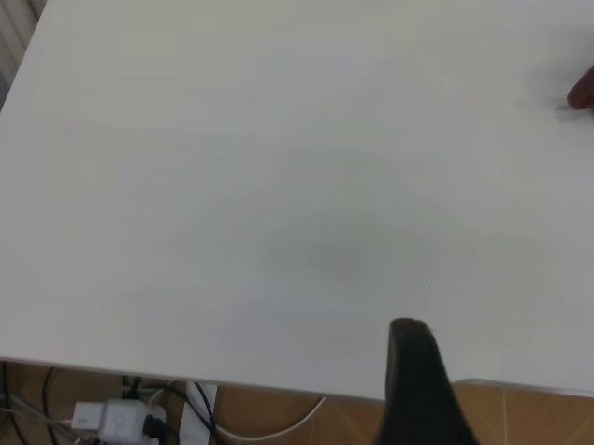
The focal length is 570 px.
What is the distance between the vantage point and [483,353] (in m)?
0.472

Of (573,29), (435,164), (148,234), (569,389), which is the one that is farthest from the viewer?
(573,29)

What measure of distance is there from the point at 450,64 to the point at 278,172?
22.5 centimetres

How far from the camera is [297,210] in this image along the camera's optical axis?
1.730 feet

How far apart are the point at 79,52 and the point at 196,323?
12.66 inches

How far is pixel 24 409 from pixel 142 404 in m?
0.323

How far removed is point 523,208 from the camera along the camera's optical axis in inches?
21.03

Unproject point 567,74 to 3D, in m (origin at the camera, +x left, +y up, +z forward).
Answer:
(-0.284, 0.156, 0.607)

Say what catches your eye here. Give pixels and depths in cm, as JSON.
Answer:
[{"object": "power strip", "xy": [121, 419], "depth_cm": 106.6}]

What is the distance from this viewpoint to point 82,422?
1072 mm

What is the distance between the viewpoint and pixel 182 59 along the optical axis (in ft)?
1.977

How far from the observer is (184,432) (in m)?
1.178

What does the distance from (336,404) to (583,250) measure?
0.862m

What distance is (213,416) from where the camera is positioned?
1245 millimetres

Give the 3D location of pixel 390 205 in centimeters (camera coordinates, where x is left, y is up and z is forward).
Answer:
(-8.7, 1.6, 53.2)

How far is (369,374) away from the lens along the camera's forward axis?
46.2cm

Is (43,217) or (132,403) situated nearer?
(43,217)

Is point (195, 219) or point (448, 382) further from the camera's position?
point (195, 219)
